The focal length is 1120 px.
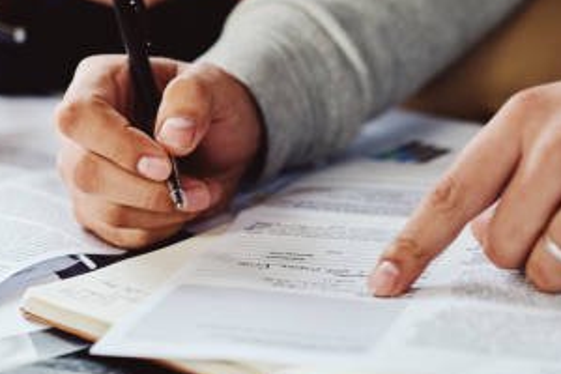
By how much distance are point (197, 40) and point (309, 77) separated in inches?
3.7

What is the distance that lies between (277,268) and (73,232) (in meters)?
0.14

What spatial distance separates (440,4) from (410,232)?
332 mm

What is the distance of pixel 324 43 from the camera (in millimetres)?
761

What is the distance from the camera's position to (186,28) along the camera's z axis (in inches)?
33.9

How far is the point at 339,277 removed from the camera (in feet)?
1.90

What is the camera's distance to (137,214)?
25.2 inches

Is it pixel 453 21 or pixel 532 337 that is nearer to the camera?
pixel 532 337

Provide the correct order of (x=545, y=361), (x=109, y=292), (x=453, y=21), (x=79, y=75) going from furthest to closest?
(x=453, y=21)
(x=79, y=75)
(x=109, y=292)
(x=545, y=361)

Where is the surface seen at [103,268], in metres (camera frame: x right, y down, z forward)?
(-0.10, 0.04, 0.61)

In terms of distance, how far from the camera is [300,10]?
2.53ft

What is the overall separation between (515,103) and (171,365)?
21 centimetres

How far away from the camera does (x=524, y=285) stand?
1.82 feet

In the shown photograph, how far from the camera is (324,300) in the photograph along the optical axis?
553 mm

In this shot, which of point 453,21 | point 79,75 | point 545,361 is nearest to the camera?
point 545,361

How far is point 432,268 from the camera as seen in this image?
0.59 m

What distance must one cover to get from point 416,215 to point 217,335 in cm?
12

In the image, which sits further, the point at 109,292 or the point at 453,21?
the point at 453,21

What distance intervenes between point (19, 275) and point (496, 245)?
262mm

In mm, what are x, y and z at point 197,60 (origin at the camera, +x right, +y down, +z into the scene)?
(-55, -83, 730)

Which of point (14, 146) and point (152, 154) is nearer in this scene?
point (152, 154)

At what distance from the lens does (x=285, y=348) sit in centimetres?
50

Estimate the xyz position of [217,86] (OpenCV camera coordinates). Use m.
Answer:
(-0.04, -0.06, 0.69)
